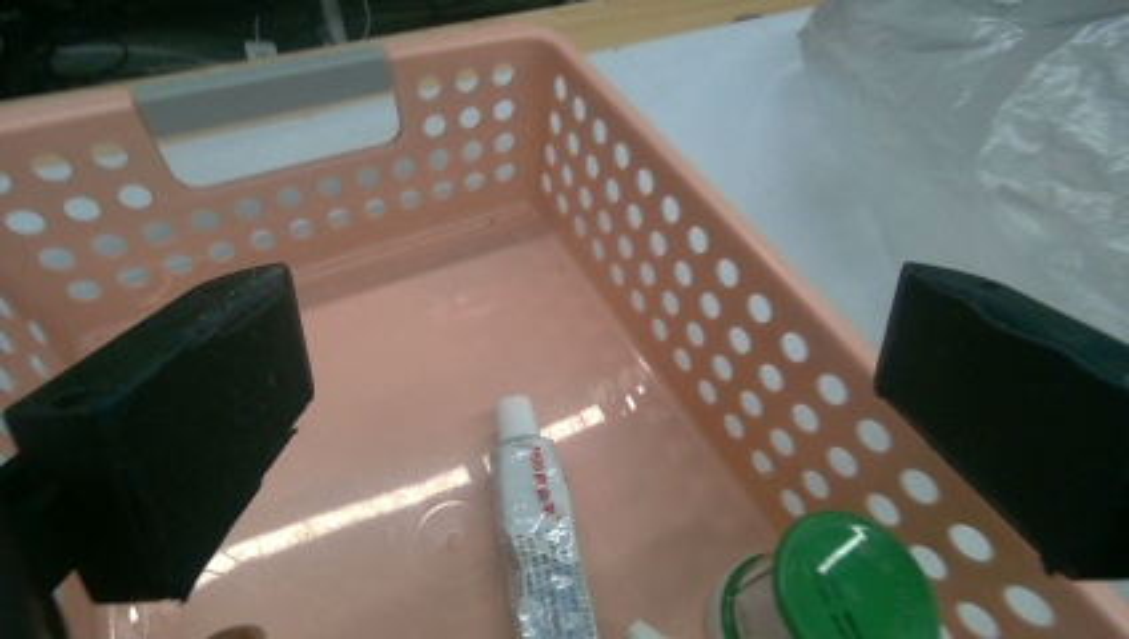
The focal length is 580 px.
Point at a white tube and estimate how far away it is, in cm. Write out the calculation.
Position in the image: (541, 533)
Endpoints: (501, 525), (570, 514)
Size in pixels = sqrt((570 - 501)^2 + (525 - 514)^2) = 70 px
True size: about 2.1 cm
Distance from the camera = focal length * true size / size in pixels = 580 * 2.1 / 70 = 17.4 cm
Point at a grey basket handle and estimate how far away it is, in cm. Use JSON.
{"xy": [270, 89], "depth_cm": 18.9}
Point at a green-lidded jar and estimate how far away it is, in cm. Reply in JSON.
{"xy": [832, 589], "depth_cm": 13.5}
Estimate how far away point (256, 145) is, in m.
0.284
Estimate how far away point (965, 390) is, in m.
0.072
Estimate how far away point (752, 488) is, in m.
0.198
